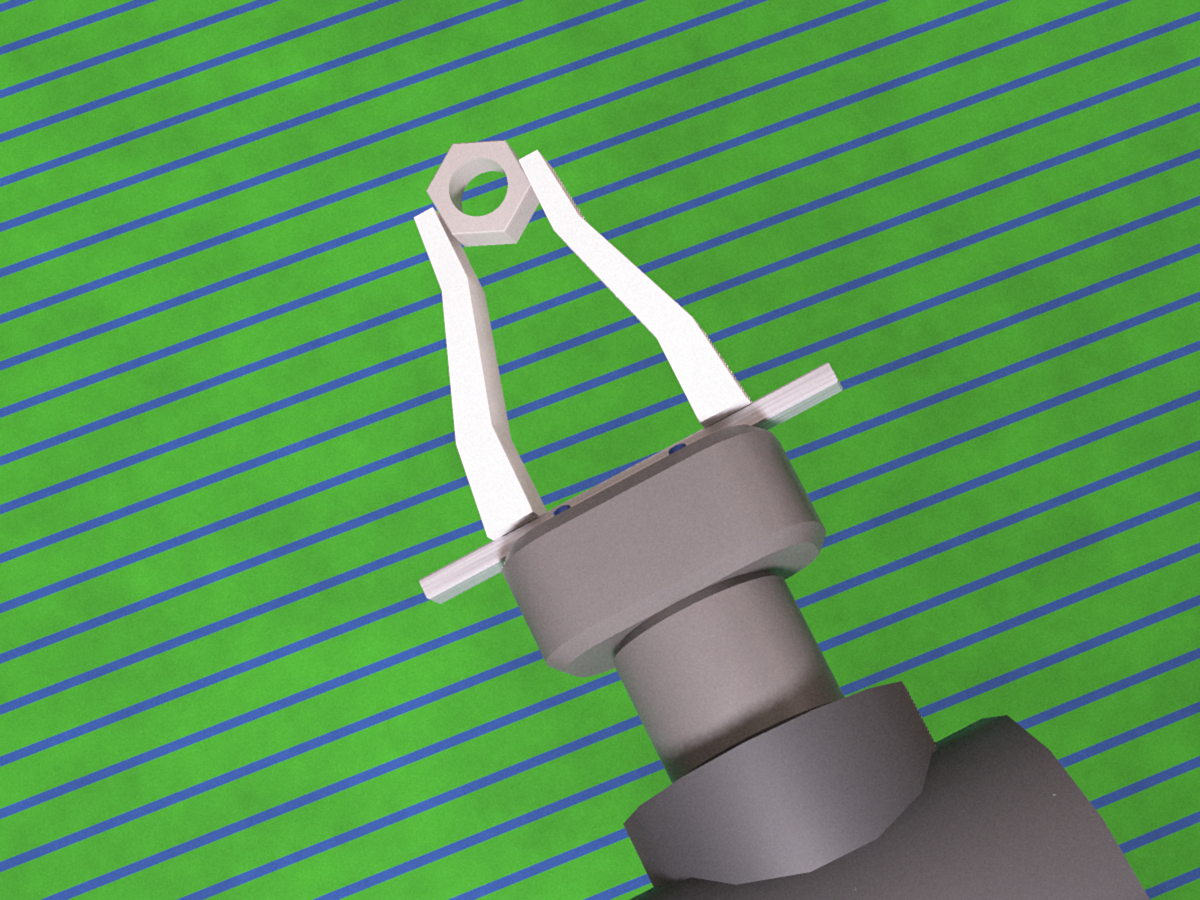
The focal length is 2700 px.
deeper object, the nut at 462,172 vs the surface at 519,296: The surface at 519,296
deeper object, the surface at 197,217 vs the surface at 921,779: The surface at 197,217
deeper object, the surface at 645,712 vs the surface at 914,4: The surface at 914,4
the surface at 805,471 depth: 1.74 metres
